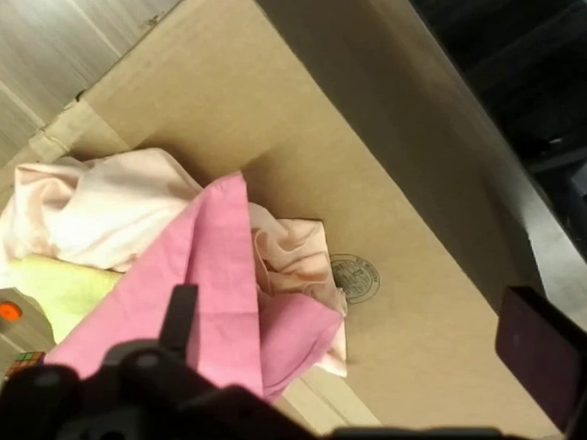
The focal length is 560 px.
<question>To pick up the round stamp, how wide is it across, in centimetres? Return JSON.</question>
<answer>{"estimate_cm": 3.3}</answer>
